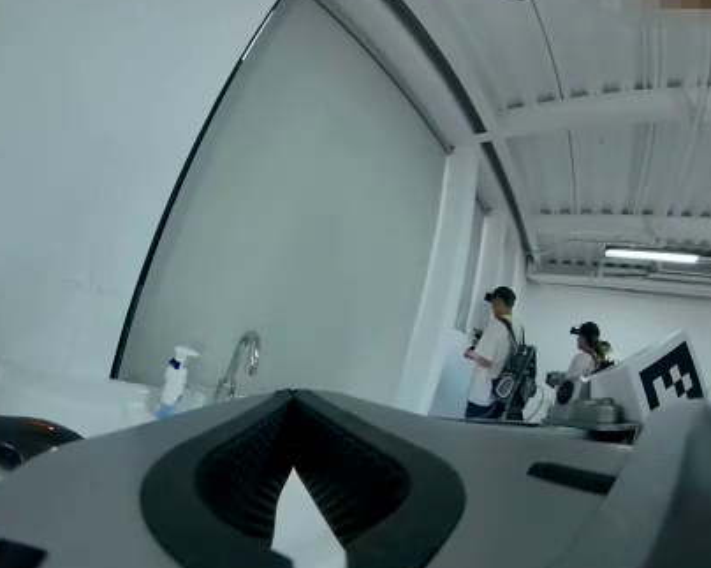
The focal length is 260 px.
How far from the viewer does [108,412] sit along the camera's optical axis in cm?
37.2

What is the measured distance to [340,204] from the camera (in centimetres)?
111.7

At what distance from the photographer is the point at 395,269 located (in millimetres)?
1483

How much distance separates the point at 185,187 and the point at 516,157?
8.694ft

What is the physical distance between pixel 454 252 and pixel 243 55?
1.615 metres

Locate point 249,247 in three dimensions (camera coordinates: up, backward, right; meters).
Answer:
(0.121, -0.813, -0.344)

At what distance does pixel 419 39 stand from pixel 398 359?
1.904 m

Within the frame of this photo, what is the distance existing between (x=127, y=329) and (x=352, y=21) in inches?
66.46

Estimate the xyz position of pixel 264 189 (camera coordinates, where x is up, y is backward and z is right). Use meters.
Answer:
(0.327, -0.834, -0.300)

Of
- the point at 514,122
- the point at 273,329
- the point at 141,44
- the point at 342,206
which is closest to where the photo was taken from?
the point at 141,44

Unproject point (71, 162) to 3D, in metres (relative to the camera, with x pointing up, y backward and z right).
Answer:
(0.245, -0.307, -0.554)

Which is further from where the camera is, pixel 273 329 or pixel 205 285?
pixel 273 329

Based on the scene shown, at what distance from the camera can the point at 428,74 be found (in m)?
1.379

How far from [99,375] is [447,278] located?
5.888ft

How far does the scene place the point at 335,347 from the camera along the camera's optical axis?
1.181 meters

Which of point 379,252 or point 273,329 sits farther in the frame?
point 379,252

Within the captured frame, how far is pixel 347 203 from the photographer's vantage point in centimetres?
114.8

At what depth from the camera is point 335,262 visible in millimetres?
1123

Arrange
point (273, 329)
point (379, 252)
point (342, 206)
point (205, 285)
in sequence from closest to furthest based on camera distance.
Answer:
point (205, 285), point (273, 329), point (342, 206), point (379, 252)

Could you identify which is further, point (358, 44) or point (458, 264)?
point (458, 264)

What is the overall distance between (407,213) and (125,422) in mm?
1546

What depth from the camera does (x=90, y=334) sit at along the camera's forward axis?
0.381m

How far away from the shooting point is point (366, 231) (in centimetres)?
126.7
